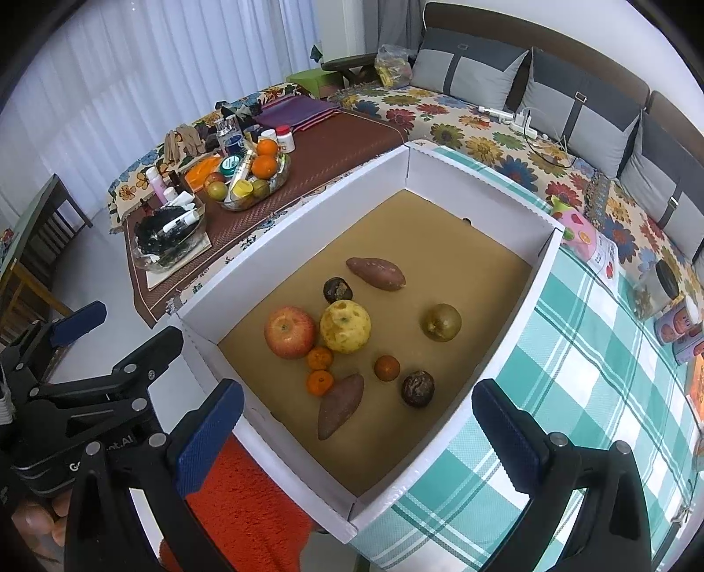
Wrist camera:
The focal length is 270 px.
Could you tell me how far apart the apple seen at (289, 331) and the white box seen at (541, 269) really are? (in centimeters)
32 cm.
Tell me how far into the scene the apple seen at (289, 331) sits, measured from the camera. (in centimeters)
31 cm.
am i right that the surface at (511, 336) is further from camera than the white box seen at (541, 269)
No.
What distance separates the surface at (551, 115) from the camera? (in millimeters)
716 mm.
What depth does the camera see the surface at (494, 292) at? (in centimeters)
38 cm.
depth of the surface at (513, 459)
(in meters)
0.07 m.
